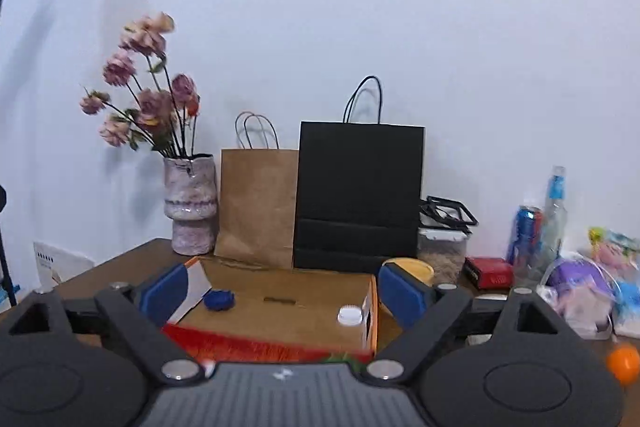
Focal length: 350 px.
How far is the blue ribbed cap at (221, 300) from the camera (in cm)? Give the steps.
Physical size ≈ 6.0 cm
Opposite edges: (201, 299), (235, 301)
Apparent size = sqrt((235 - 201)^2 + (301 - 299)^2) = 34 px
Depth = focal length * physical size / apparent size = 350 * 6.0 / 34 = 61.8 cm
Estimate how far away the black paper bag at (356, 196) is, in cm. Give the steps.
Physical size ≈ 25.5 cm
Opposite edges: (296, 193), (421, 201)
Apparent size = sqrt((421 - 296)^2 + (201 - 193)^2) = 125 px
Depth = focal length * physical size / apparent size = 350 * 25.5 / 125 = 71.4 cm
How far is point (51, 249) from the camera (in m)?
1.180
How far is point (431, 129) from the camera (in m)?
0.720
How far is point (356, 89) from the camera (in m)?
0.757
